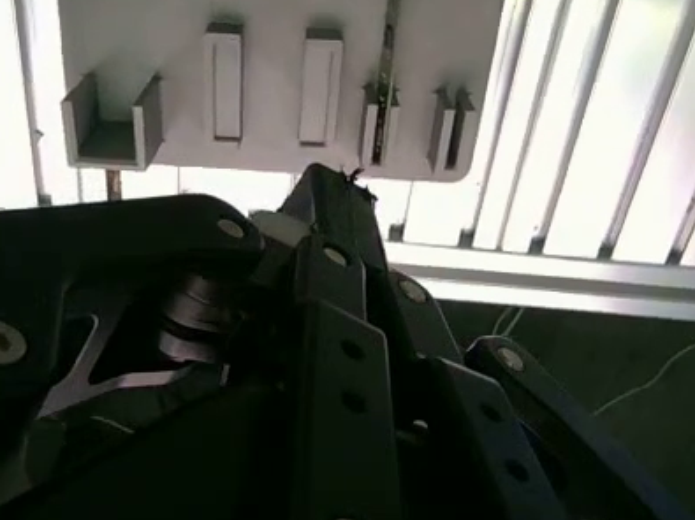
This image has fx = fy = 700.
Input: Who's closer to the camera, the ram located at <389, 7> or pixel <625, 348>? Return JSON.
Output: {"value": "ram located at <389, 7>"}
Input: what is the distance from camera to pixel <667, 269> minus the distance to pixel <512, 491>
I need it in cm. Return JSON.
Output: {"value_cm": 33.4}
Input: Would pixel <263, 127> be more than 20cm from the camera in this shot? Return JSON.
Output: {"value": true}
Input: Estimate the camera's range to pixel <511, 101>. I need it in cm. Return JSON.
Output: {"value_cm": 36.0}
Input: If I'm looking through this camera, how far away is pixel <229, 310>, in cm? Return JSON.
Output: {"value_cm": 11.0}
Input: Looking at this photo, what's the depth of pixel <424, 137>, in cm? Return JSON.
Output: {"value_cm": 35.9}
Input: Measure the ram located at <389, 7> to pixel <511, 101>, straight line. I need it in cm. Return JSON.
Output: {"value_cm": 8.2}
